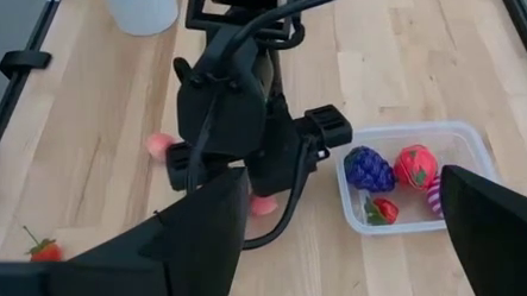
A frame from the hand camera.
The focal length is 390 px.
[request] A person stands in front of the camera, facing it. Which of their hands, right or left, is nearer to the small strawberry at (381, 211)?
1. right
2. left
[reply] 2
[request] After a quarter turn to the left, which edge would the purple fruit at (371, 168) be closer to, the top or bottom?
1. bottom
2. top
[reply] 2
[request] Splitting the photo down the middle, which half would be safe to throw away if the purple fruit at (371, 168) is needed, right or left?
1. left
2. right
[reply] 1
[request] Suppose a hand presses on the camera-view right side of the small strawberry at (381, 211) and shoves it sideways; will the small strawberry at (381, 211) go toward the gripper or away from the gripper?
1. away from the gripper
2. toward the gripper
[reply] 2
